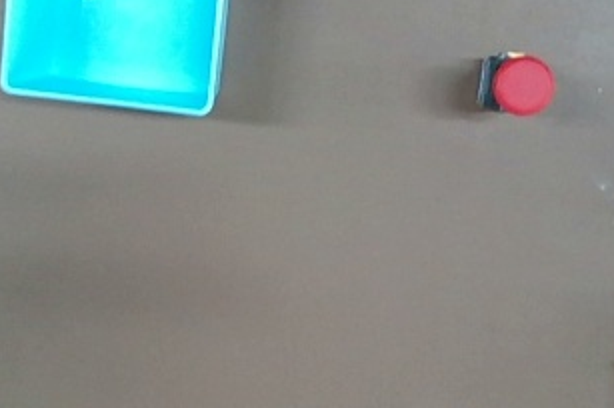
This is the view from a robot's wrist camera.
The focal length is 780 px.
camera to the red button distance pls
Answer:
49.2 cm.
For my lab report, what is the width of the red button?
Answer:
3.9 cm.
